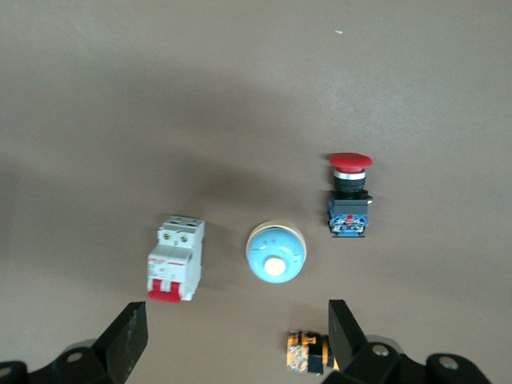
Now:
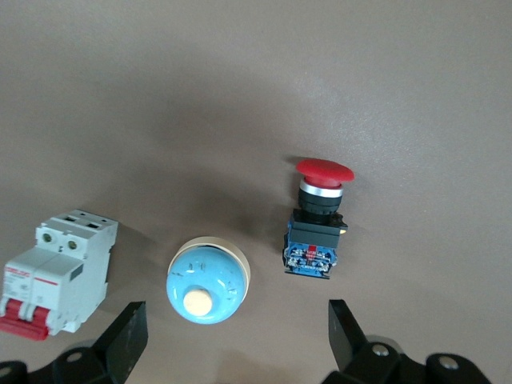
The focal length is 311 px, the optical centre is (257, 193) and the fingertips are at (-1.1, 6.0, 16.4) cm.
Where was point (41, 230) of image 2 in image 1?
[161, 231]
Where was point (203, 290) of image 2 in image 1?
[277, 257]
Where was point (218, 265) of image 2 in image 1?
[284, 239]
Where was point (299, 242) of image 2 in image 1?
[340, 213]
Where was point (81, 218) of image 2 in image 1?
[181, 221]
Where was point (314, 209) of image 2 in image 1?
[347, 189]
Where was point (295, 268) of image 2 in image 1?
[339, 233]
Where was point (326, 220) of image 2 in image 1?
[357, 195]
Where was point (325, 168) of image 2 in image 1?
[350, 159]
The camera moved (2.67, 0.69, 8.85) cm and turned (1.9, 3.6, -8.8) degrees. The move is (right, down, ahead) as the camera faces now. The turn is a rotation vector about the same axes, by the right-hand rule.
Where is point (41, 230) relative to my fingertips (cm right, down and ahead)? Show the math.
Same point in image 1: (161, 231)
Lens distortion: small
With the camera's turn undone = (161, 231) rotated by (-1.9, -3.6, 8.8) degrees = (133, 225)
Disparity in x = 133 − 41 = 92 px
Pixels from centre = 133 − 257 = -124 px
Depth = (focal length × move right − pixels from centre × move ahead) ÷ disparity = (311 × 2.67 − (-124) × 8.85) ÷ 92 = (830.37 − (-1097.4)) ÷ 92 = 1927.77 ÷ 92 = 21.0 cm
Right of the camera ≈ -14.8 cm
Down from the camera ≈ 2.5 cm
Offset = (right, down, depth) − fingertips = (-14.8, 2.5, 21.0) − (-1.1, 6.0, 16.4) = (-13.7, -3.5, 4.6) cm
Would closing now pinch that exact spot? no
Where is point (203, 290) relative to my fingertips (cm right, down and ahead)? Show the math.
Same point in image 1: (277, 257)
Lens distortion: small
With the camera's turn undone = (277, 257) rotated by (-1.9, -3.6, 8.8) degrees = (247, 269)
Disparity in x = 247 − 203 = 44 px
Pixels from centre = 247 − 257 = -10 px
Depth = (focal length × move right − pixels from centre × move ahead) ÷ disparity = (311 × 2.67 − (-10) × 8.85) ÷ 44 = (830.37 − (-88.5)) ÷ 44 = 918.87 ÷ 44 = 20.9 cm
Right of the camera = (x − centre x) × depth ÷ focal length = (203 − 257) × 20.9 ÷ 311 = -3.6 cm
Down from the camera = (y − centre y) × depth ÷ focal length = (290 − 193) × 20.9 ÷ 311 = 6.5 cm
Offset = (right, down, depth) − fingertips = (-3.6, 6.5, 20.9) − (-1.1, 6.0, 16.4) = (-2.5, 0.5, 4.5) cm
Would closing now pinch that exact spot? no
